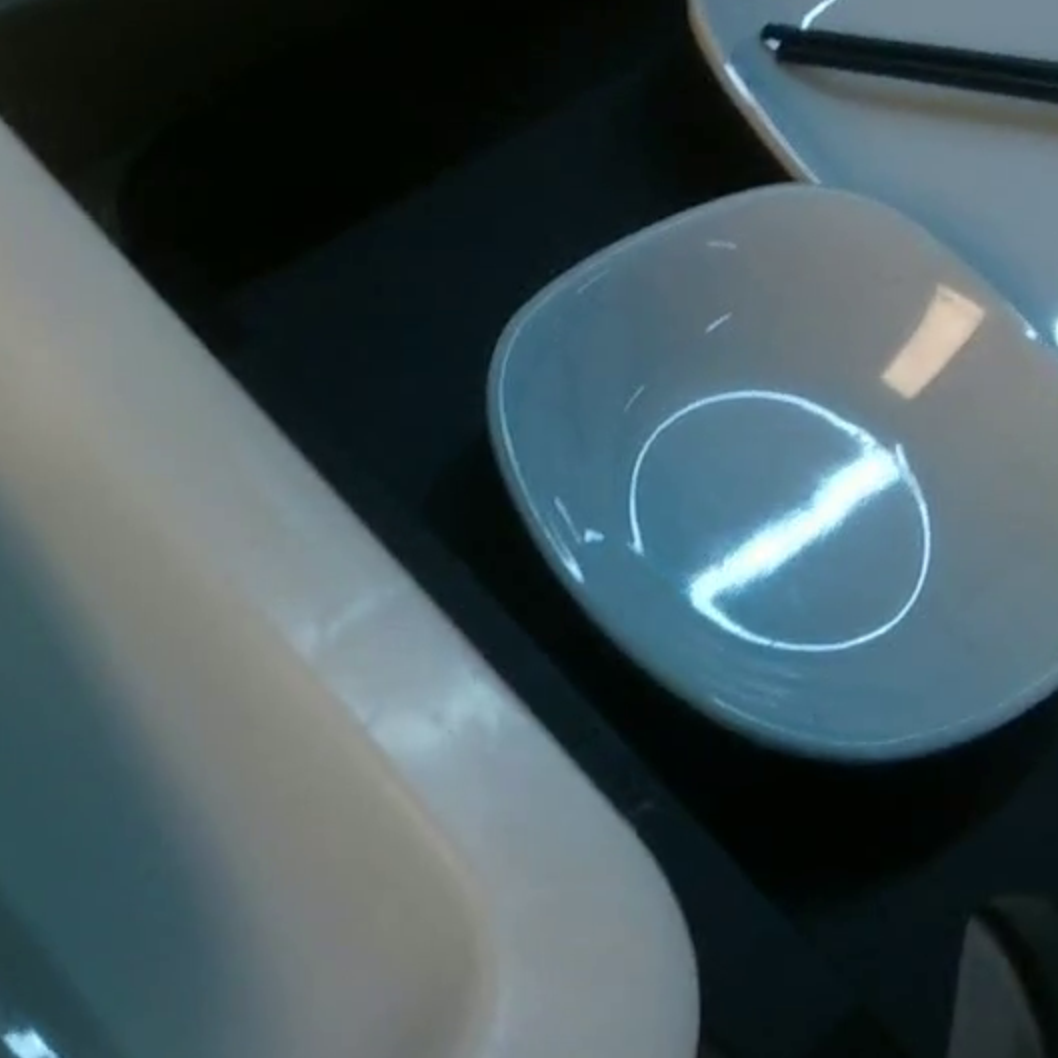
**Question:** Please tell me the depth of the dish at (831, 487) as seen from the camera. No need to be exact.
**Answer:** 39 cm.

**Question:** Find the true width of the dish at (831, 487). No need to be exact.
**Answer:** 13 cm.

